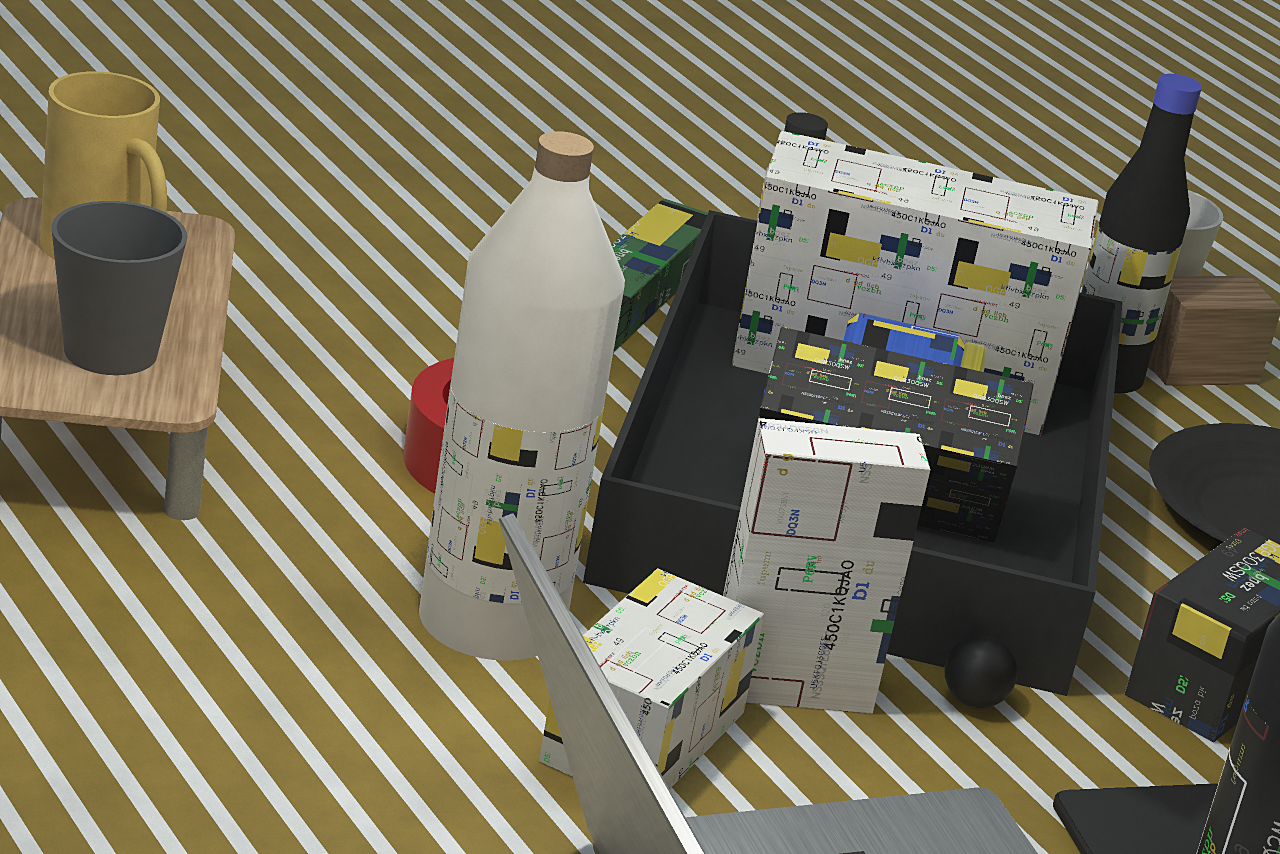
Estimate the distance from the camera to the block near [1214, 331]. Answer in a sentence.
The distance between the camera and the block near [1214, 331] comes out to 2.12 m.

Estimate the distance from the camera to the surface at [688, 625]. Answer in a sentence.
The distance between the camera and the surface at [688, 625] comes out to 1.64 m.

Estimate the distance from the camera to the cup near [115, 282]. Answer in a sentence.
The distance between the camera and the cup near [115, 282] comes out to 1.72 m.

Estimate the distance from the camera to the box near [1208, 635]. Answer in a sentence.
The distance between the camera and the box near [1208, 635] comes out to 1.72 m.

Estimate the distance from the camera to the surface at [857, 706]. Answer in a sentence.
The distance between the camera and the surface at [857, 706] comes out to 1.71 m.

Estimate the distance from the camera to the surface at [1231, 692]. Answer in a sentence.
The distance between the camera and the surface at [1231, 692] comes out to 1.73 m.

Tell me the distance between the camera and the surface at [35, 379]. Answer in a sentence.
The distance between the lens and the surface at [35, 379] is 1.74 m.

